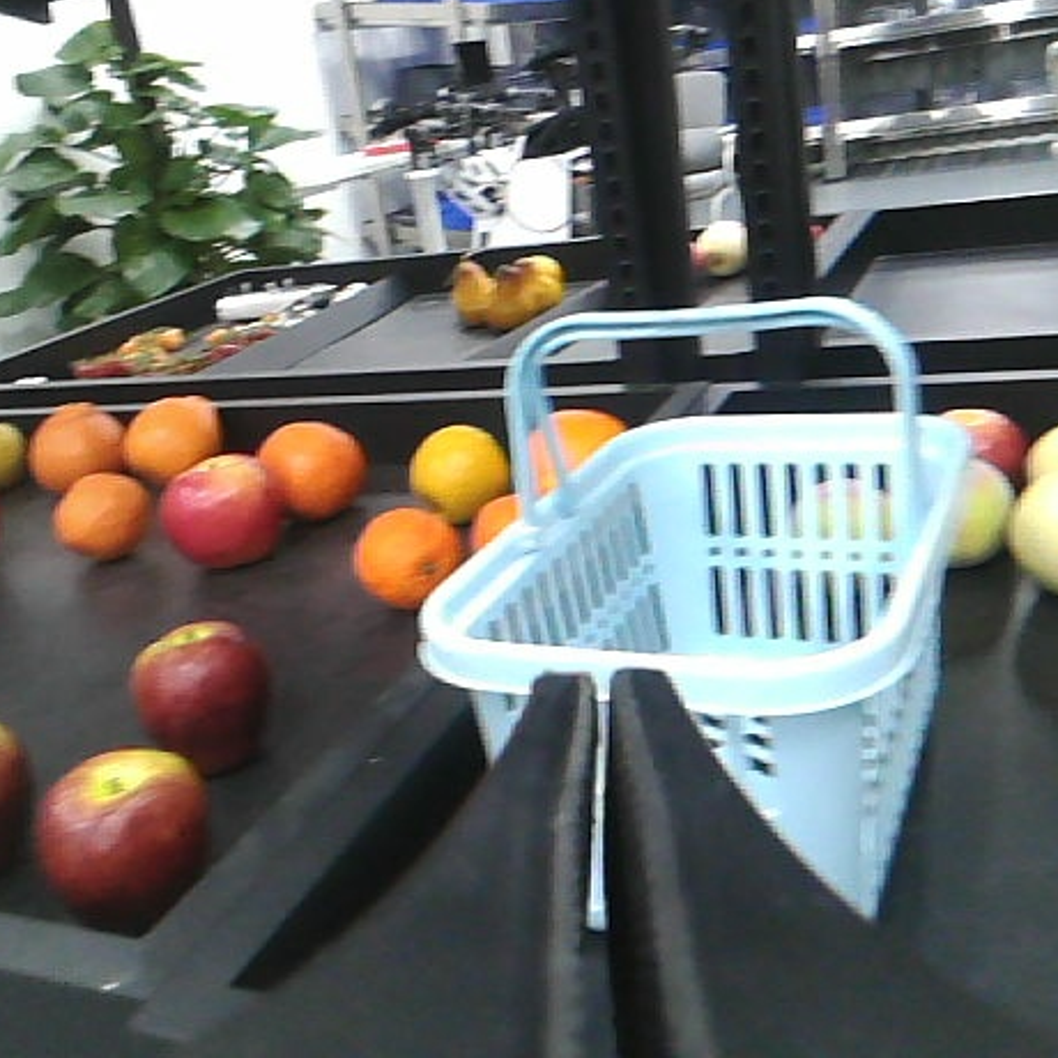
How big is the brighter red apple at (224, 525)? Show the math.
True size ≈ 9.3 cm
Opposite edges: (203, 461), (238, 565)
Size in pixels = √((238 - 203)² + (565 - 461)²) = 110 px
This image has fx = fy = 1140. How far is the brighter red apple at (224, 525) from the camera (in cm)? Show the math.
Distance = focal length × true size / size in pixels = 1140 × 9.3 / 110 = 96.4 cm
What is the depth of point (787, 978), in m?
0.07
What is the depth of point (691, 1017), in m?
0.06
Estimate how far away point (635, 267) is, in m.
1.04
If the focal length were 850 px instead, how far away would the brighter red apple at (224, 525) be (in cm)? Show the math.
Distance = focal length × true size / size in pixels = 850 × 9.3 / 110 = 71.9 cm
